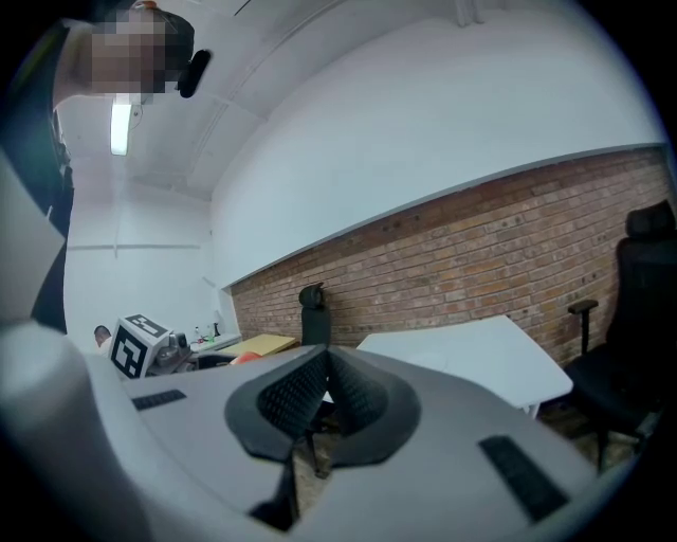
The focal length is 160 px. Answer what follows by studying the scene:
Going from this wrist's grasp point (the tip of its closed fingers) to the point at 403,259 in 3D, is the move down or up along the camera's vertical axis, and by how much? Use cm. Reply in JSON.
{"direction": "up", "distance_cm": 10.4}

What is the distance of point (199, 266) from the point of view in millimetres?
1839

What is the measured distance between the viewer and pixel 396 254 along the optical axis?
0.885 m

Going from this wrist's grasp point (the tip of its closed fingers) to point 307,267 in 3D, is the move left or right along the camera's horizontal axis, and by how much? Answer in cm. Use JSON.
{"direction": "left", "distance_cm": 23.6}

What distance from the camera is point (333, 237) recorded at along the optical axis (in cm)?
102.1

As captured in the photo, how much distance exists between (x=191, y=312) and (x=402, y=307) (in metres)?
2.400

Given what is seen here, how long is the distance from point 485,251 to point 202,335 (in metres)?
2.839

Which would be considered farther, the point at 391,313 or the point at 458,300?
the point at 391,313

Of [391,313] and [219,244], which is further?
[219,244]

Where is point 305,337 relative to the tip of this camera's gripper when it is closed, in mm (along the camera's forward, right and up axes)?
(1007, -236, -448)

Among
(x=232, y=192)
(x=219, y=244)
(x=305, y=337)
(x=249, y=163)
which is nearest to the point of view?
(x=305, y=337)

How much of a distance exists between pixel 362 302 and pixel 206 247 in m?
2.369

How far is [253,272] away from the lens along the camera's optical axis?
1.458 meters

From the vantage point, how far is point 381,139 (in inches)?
29.38

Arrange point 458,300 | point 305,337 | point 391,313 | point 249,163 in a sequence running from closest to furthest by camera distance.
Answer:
point 458,300 < point 391,313 < point 305,337 < point 249,163

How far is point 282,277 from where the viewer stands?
1.402m

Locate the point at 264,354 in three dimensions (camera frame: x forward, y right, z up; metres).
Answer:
(1.010, -0.523, -0.609)

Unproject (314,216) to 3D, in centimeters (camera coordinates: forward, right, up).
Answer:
(100.9, -15.3, 34.2)

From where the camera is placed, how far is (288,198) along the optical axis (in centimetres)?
113.2

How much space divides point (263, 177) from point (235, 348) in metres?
1.582

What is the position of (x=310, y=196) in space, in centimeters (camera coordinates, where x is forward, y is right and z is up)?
(102.1, -18.8, 49.2)

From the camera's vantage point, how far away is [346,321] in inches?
42.21

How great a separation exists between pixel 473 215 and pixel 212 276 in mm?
2826

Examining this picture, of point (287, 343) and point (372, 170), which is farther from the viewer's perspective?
point (287, 343)

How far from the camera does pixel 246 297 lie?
1795 millimetres

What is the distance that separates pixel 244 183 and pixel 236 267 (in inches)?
36.82

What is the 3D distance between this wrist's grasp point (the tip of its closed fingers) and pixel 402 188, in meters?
0.830
